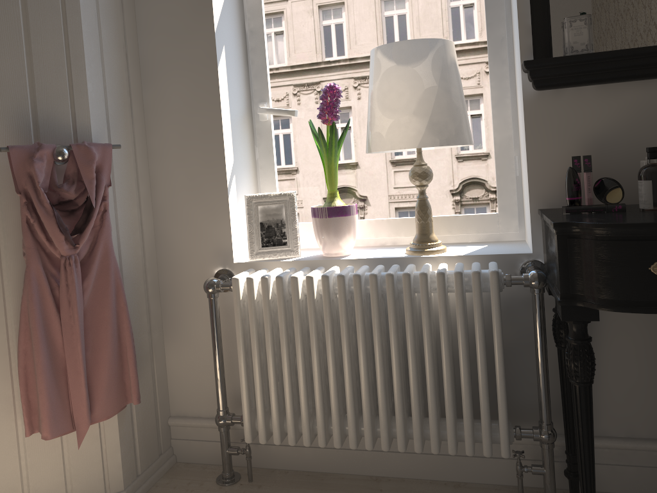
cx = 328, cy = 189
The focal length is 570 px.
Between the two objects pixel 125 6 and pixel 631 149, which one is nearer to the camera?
pixel 631 149

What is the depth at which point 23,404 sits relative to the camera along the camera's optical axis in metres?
1.54

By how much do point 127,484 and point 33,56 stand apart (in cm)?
131

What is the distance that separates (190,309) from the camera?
1.95 metres

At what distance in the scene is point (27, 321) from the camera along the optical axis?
1.55m

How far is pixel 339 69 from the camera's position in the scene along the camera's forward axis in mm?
2031

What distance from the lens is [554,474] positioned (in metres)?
1.57

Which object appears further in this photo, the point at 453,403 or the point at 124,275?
the point at 124,275

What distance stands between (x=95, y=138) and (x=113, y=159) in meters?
0.10

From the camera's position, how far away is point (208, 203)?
191 centimetres

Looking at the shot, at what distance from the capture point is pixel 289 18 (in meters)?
2.07

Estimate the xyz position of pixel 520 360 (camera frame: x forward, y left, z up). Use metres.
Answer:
(1.68, -0.57, -0.51)

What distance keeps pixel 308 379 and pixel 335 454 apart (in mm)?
310

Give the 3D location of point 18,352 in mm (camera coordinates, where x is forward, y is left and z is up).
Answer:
(1541, 844, -442)

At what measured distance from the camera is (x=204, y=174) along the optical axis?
1912 millimetres

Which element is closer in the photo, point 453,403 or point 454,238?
point 453,403

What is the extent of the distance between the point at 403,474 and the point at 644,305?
0.97 metres

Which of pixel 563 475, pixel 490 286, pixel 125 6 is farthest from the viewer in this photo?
pixel 125 6

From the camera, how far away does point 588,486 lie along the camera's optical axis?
1.34 metres

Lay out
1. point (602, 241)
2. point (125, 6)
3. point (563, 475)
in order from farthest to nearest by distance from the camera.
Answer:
point (125, 6)
point (563, 475)
point (602, 241)

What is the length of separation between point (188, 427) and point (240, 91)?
3.93 ft

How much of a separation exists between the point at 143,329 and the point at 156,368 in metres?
0.16

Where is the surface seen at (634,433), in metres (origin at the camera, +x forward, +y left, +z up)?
(1.61, -0.87, -0.69)
